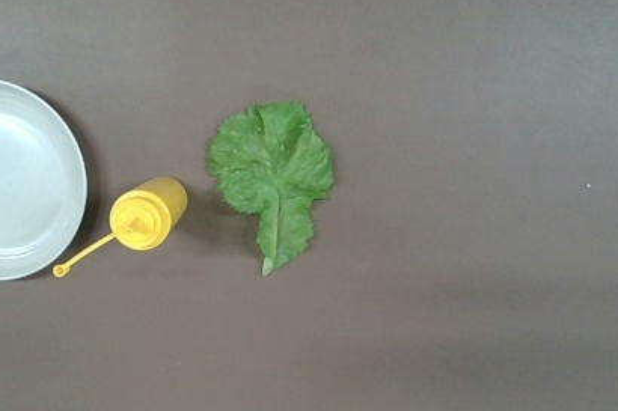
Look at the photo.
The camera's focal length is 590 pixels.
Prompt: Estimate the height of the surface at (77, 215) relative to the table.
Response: 2.3 centimetres

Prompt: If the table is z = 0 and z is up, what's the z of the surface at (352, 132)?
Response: 0.0 centimetres

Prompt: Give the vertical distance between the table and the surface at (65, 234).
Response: 2.1 centimetres

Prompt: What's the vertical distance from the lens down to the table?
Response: 58.3 centimetres

